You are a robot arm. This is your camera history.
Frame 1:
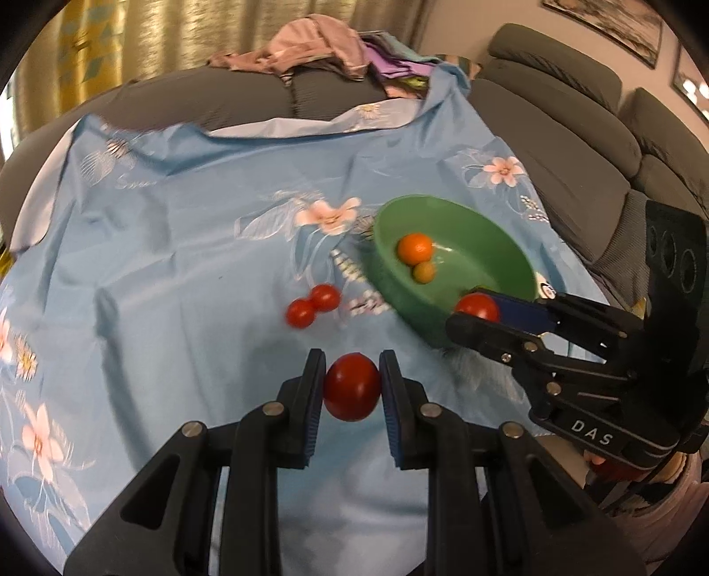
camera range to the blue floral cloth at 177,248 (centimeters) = 26.4
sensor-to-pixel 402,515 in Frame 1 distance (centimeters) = 15.5
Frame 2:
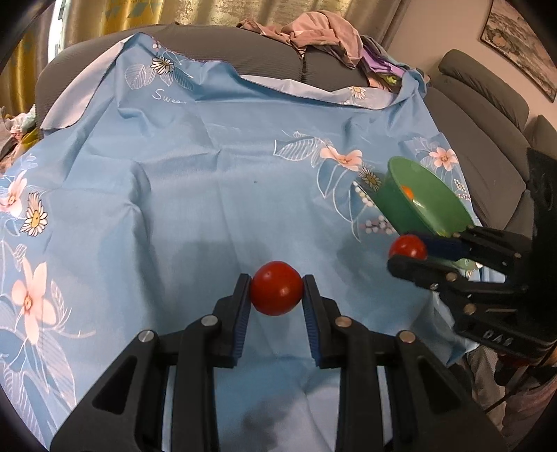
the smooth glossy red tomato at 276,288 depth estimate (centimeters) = 10.3
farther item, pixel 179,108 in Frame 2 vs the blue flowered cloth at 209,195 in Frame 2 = pixel 179,108 in Frame 2
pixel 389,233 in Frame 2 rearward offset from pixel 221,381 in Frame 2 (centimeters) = 11.7
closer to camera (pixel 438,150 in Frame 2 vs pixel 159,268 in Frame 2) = pixel 159,268 in Frame 2
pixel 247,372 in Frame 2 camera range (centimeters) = 13.9
